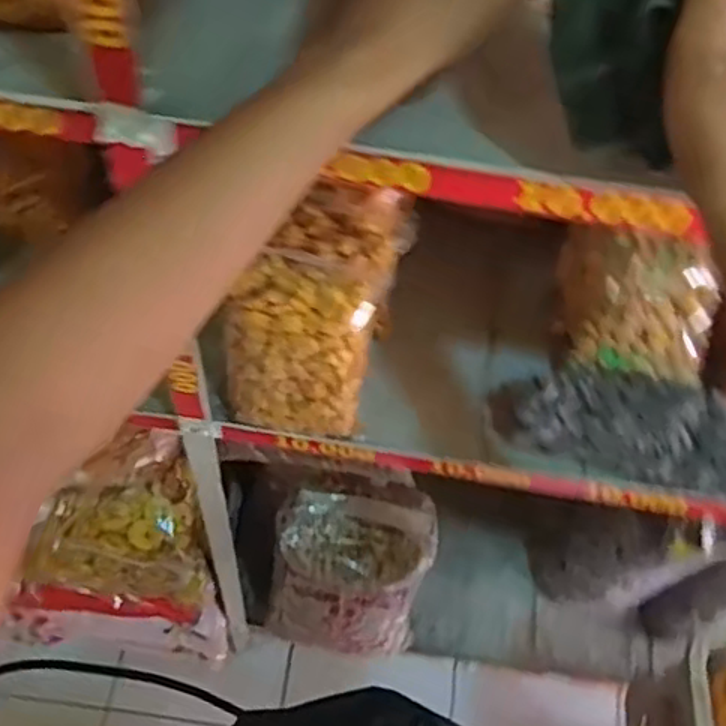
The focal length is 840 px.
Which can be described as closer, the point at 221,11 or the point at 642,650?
the point at 221,11

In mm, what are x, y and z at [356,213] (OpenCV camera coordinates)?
(-6, -123, 687)

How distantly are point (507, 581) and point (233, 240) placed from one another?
108.0cm

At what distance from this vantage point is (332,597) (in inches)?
43.44

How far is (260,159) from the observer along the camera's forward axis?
376 mm

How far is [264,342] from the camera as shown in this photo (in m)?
0.640

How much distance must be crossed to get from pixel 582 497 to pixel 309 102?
49.2 cm

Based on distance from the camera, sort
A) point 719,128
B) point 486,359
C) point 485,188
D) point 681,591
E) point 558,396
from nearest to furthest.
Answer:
point 719,128
point 485,188
point 558,396
point 486,359
point 681,591

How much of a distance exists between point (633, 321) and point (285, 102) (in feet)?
1.506

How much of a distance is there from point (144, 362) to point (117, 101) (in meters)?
0.142

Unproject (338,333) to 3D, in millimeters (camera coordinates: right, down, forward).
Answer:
(-19, -22, 627)

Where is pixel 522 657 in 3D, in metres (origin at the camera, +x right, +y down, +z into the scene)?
(0.252, 0.465, 1.321)

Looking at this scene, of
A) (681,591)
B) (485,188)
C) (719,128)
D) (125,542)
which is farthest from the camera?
(681,591)

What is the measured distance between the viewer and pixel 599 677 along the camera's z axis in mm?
1318

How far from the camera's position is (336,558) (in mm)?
1072

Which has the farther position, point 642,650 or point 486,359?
point 642,650

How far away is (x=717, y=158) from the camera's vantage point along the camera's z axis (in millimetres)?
343

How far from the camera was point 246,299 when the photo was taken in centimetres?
63.3

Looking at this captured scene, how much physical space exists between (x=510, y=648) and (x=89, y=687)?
695mm

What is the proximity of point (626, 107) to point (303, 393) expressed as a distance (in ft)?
1.220

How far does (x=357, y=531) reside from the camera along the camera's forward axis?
1.088m

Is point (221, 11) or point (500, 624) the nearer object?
point (221, 11)

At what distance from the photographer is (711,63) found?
331 millimetres
